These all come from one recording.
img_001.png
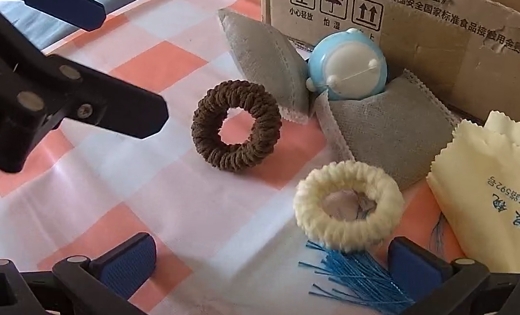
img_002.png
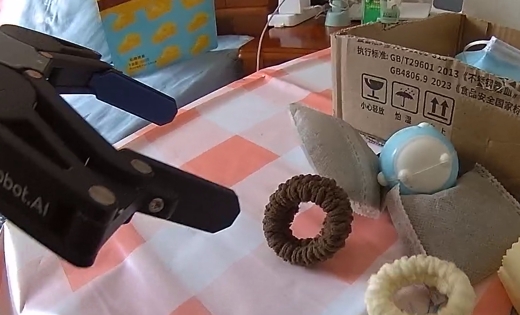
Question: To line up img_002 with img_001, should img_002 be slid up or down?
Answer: Up.

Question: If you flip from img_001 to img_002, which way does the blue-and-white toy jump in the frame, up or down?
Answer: Down.

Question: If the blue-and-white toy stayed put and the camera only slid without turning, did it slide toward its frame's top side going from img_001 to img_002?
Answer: Yes.

